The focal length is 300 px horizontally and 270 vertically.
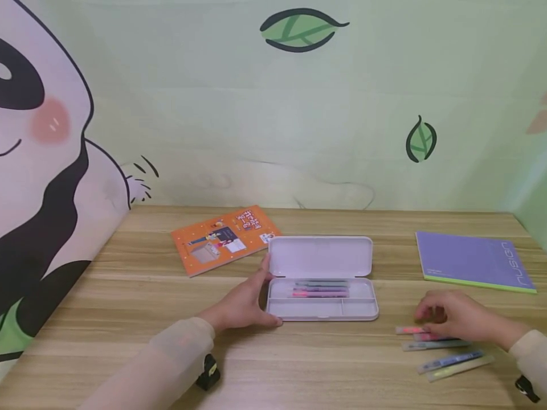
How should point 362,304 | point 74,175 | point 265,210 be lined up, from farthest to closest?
1. point 265,210
2. point 74,175
3. point 362,304

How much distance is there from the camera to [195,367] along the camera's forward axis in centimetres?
40.2

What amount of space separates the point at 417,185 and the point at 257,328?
0.505 meters

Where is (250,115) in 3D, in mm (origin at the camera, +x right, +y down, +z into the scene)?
(-46, -203, 607)

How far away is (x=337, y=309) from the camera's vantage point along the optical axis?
53.7cm

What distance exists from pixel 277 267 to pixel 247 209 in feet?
0.797

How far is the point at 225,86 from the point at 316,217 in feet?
1.312

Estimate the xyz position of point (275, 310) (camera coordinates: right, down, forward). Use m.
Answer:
(0.005, 0.214, 0.540)

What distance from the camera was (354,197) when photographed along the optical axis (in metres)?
0.743

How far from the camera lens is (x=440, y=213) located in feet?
2.452

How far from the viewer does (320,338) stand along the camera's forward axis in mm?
501

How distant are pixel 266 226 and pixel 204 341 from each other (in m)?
0.351

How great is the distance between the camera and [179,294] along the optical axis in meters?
0.598

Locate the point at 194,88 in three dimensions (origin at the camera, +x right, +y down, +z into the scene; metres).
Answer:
(-0.151, -0.251, 0.585)

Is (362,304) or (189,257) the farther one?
(189,257)

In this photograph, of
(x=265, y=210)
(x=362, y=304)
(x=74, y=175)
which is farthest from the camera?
(x=265, y=210)

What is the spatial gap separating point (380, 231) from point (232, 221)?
36.6 centimetres

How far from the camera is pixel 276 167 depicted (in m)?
0.695

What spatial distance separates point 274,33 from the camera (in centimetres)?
48.2

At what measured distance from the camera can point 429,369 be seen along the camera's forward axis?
1.454 feet

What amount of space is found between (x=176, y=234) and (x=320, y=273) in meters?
0.355

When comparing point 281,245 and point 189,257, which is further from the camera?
point 189,257

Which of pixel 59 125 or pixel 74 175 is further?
pixel 74 175
